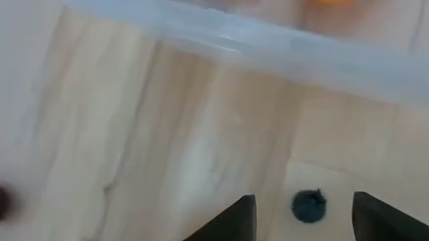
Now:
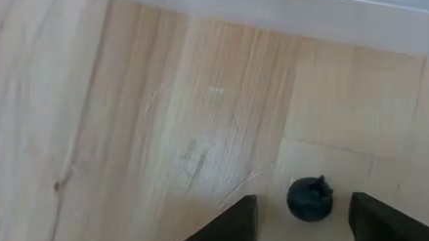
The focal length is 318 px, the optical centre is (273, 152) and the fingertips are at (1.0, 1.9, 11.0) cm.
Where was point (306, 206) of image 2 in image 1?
[306, 211]
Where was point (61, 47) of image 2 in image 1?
[114, 80]
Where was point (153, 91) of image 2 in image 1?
[188, 117]
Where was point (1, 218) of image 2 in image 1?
[57, 214]
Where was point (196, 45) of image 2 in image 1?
[224, 84]
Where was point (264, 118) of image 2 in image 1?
[275, 143]
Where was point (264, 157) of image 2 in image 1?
[274, 173]
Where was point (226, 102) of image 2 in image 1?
[245, 130]
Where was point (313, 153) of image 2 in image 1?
[311, 172]
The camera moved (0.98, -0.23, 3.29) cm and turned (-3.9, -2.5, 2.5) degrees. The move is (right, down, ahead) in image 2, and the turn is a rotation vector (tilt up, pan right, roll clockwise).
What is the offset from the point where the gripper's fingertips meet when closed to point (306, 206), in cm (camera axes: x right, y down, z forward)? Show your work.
Same point in image 1: (306, 211)
Lens distortion: small
Corrected for the turn = (306, 211) rotated by (3.9, 2.5, -2.5) degrees = (322, 187)
Disparity in y = 187 − 206 = -19 px
Pixels from centre = 187 − 152 = 35 px
Depth = (focal length × move down − pixels from centre × move ahead) ÷ disparity = (318 × (-0.23) − 35 × 3.29) ÷ (-19) = (-73.14 − 115.15) ÷ (-19) = -188.29 ÷ (-19) = 9.9 cm
Right of the camera = (x − centre x) × depth ÷ focal length = (306 − 273) × 9.9 ÷ 318 = 1.0 cm
Down from the camera = (y − centre y) × depth ÷ focal length = (206 − 152) × 9.9 ÷ 318 = 1.7 cm
From the fingertips = (right, down, depth) − fingertips = (1.0, 1.7, 9.9) − (1.0, 1.9, 11.0) = (0.0, -0.2, -1.1) cm
Would closing now pinch that exact spot? yes
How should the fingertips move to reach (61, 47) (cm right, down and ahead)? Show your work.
Same point in image 1: (114, 80)
Lens distortion: small
Corrected for the turn = (114, 80) rotated by (3.9, 2.5, -2.5) degrees = (125, 65)
Disparity in x = 125 − 61 = 64 px
Pixels from centre = 125 − 273 = -148 px
Depth = (focal length × move right − pixels from centre × move ahead) ÷ disparity = (318 × 0.98 − (-148) × 3.29) ÷ 64 = (311.64 − (-486.92)) ÷ 64 = 798.56 ÷ 64 = 12.5 cm
Right of the camera ≈ -8.5 cm
Down from the camera ≈ -4.2 cm
From the fingertips = (right, down, depth) − fingertips = (-8.5, -4.2, 12.5) − (1.0, 1.9, 11.0) = (-9.5, -6.1, 1.5) cm
Would closing now pinch that exact spot? no
